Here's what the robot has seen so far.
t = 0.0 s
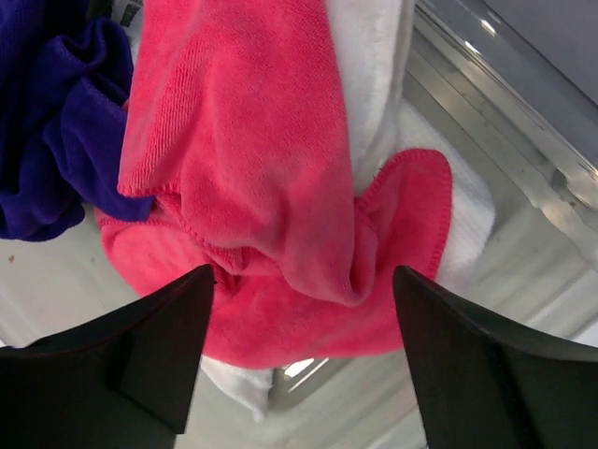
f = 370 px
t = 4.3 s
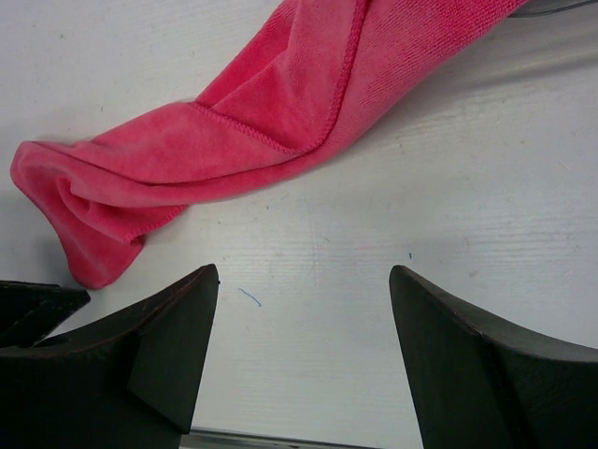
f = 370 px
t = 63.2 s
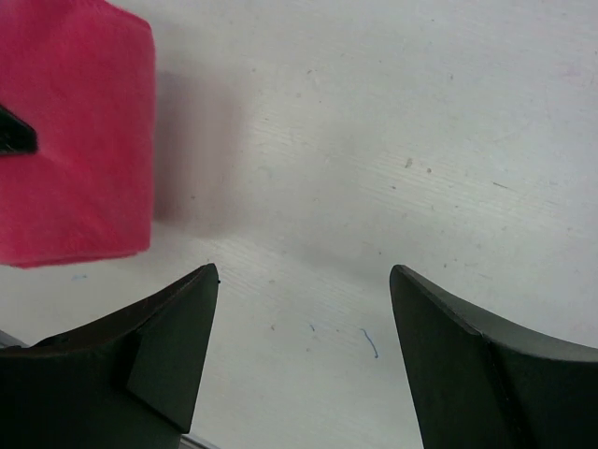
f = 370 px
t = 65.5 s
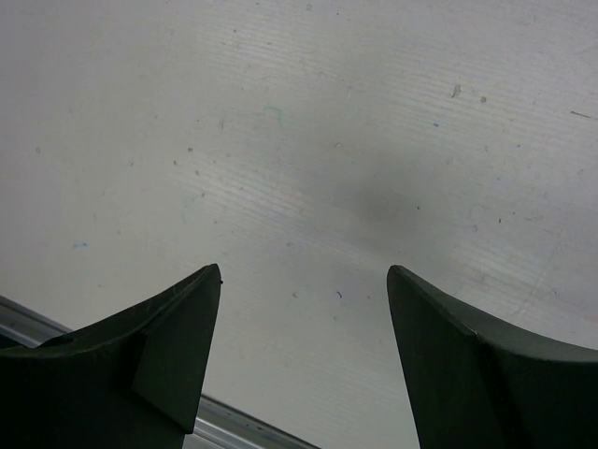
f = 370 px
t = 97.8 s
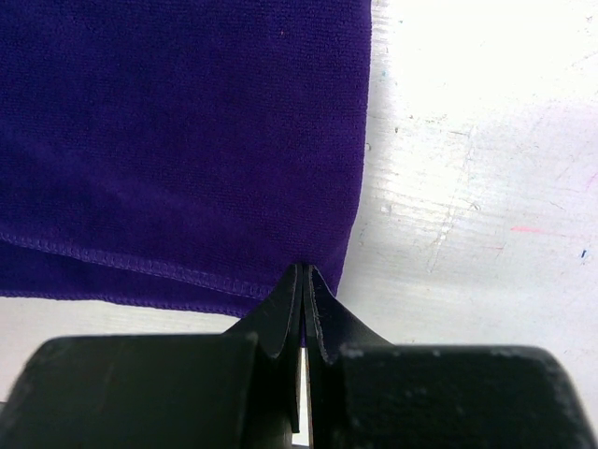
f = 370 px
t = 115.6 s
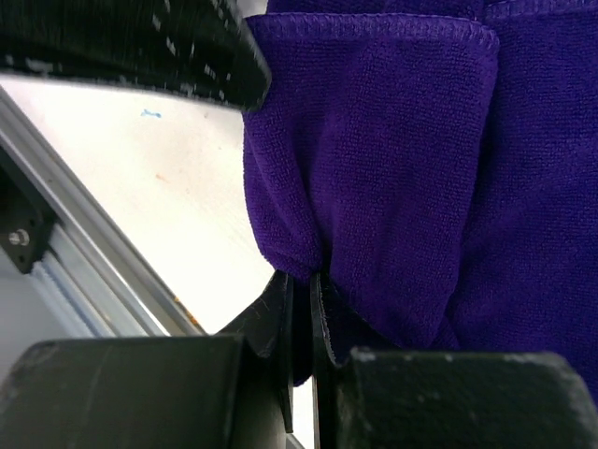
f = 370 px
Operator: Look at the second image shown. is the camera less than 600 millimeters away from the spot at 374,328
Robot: yes
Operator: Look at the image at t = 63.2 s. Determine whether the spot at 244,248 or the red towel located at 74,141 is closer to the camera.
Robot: red towel located at 74,141
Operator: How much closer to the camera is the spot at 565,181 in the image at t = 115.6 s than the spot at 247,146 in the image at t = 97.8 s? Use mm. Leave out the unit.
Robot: 32
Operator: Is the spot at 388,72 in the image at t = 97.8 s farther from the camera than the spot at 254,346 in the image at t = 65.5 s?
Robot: no
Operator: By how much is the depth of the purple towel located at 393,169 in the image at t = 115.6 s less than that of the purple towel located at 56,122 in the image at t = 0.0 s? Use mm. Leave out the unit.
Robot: 88
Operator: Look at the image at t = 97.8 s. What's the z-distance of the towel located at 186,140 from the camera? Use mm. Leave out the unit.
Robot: 150
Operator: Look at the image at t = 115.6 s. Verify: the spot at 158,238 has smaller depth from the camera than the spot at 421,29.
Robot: no
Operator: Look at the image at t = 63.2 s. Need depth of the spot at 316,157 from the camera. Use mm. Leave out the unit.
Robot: 276
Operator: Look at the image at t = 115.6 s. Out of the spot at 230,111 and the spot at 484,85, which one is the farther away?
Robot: spot at 230,111
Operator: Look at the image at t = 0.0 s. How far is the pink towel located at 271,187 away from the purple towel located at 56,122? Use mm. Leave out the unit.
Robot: 138
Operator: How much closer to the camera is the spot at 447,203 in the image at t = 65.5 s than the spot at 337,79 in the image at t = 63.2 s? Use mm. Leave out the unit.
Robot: 56
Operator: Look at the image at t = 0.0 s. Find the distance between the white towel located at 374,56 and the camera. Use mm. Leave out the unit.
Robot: 159
